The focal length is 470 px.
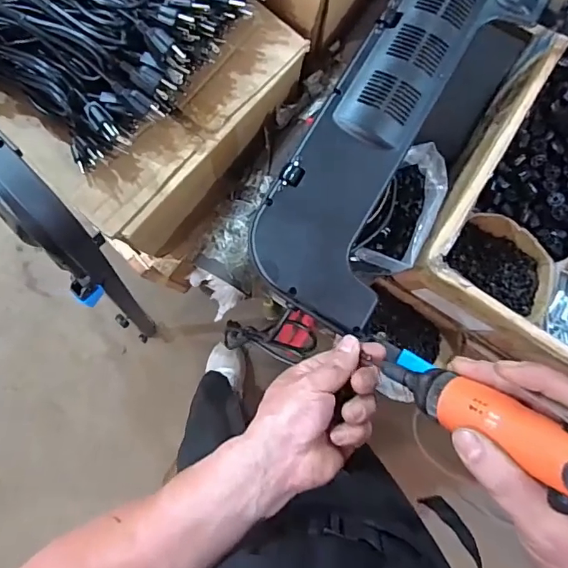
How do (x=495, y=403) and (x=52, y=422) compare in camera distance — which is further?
(x=52, y=422)

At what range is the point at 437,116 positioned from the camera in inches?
37.90

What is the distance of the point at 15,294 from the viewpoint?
1.35 m

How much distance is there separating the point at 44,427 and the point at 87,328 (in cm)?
33.3

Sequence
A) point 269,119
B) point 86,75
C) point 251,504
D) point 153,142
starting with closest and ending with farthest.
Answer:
point 251,504
point 86,75
point 153,142
point 269,119

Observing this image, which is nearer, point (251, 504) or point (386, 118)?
point (251, 504)

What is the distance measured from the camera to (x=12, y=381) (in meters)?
1.40

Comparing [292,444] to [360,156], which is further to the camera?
[360,156]

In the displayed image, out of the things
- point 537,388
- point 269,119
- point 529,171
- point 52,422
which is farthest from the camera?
point 52,422

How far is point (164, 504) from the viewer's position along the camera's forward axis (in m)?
0.41

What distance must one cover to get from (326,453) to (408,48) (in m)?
0.46

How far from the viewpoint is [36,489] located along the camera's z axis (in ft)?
4.64

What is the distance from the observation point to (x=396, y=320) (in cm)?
79.6

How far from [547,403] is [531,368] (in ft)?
0.07

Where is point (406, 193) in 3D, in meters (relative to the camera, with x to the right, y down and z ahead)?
(0.163, -0.129, 0.673)

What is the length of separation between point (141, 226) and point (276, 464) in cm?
30.1

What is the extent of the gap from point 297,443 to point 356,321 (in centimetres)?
17.1

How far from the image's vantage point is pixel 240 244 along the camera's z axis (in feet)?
1.95

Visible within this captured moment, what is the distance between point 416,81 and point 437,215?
17.4cm

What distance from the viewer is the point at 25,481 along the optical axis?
1.41m

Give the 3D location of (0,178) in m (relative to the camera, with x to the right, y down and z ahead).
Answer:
(-0.265, -0.098, 0.390)

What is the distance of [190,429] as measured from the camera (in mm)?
1039

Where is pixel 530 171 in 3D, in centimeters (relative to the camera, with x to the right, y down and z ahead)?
(36.8, -17.9, 77.4)
